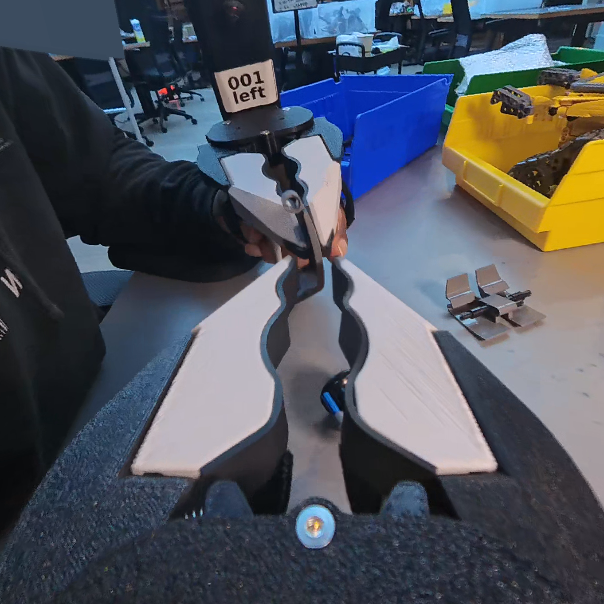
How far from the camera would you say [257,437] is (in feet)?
0.227

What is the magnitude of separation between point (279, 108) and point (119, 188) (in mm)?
197

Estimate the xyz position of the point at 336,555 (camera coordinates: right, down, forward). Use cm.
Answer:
(0.5, 3.5, 5.0)

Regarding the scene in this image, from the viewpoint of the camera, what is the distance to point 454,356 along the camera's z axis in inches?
3.36

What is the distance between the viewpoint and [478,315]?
256 mm

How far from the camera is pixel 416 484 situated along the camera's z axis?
0.060 meters

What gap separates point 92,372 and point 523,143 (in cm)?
53.5

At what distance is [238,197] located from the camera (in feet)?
0.609

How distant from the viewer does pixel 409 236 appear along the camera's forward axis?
37.4 cm

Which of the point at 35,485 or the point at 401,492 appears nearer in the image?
the point at 401,492

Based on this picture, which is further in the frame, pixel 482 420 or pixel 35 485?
pixel 35 485

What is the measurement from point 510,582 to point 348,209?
0.222 m

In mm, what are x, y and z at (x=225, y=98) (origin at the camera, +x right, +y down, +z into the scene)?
(-51, -140, 246)

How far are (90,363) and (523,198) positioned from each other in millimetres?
379

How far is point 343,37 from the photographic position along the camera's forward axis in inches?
76.38

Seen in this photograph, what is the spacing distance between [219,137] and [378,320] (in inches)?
7.44

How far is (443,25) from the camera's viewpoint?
392.0 cm

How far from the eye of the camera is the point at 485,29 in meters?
2.904

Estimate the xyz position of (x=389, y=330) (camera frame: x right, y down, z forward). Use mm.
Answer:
(24, 7, 95)

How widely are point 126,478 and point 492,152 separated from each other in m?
0.523
